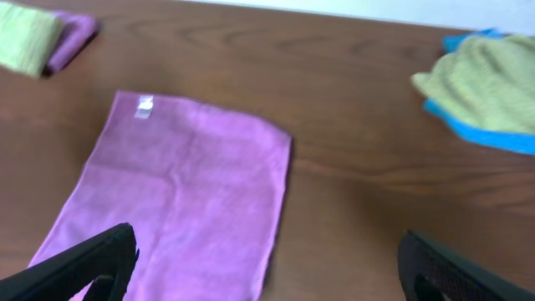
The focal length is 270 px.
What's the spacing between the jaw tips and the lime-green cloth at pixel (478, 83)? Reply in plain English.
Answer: It measures 43.8 centimetres.
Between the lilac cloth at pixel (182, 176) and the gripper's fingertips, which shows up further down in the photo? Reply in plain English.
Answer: In the photo, the gripper's fingertips appear further down.
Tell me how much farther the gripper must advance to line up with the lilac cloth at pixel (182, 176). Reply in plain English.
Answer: It's 25.9 centimetres.
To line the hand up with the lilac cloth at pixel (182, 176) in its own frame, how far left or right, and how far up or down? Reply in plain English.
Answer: It's 11.8 centimetres left and 12.3 centimetres down.
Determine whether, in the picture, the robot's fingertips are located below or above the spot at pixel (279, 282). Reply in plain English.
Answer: In the picture, the robot's fingertips are above the spot at pixel (279, 282).
